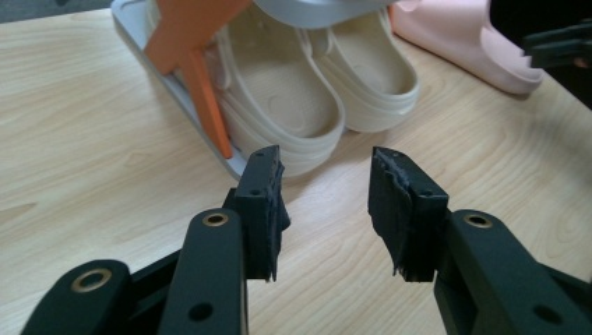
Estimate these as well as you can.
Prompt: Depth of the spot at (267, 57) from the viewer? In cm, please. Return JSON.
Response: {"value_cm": 28.0}

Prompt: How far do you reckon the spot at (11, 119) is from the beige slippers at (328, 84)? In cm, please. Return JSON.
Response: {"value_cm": 25.8}

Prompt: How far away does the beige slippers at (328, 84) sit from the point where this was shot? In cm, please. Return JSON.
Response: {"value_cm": 25.6}

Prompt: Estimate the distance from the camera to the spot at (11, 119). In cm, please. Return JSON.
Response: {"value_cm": 24.1}

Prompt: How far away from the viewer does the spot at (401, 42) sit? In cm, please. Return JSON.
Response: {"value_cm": 43.5}

